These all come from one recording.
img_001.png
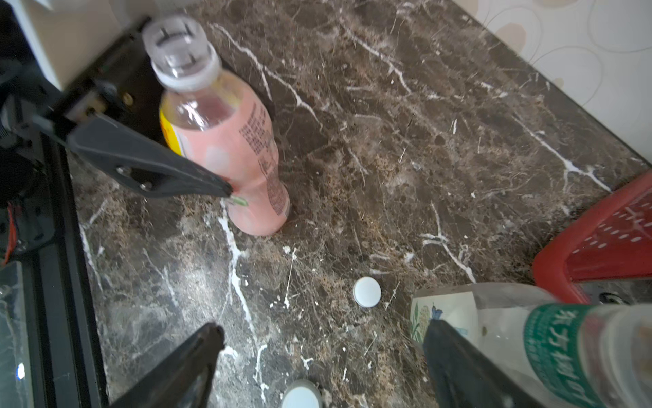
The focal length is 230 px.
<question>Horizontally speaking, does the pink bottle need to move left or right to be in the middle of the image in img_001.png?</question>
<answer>right</answer>
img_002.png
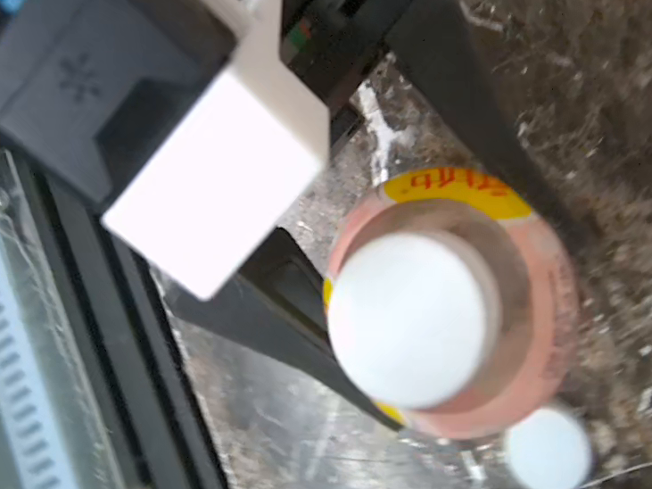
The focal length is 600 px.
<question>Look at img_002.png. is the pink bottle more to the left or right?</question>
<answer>right</answer>
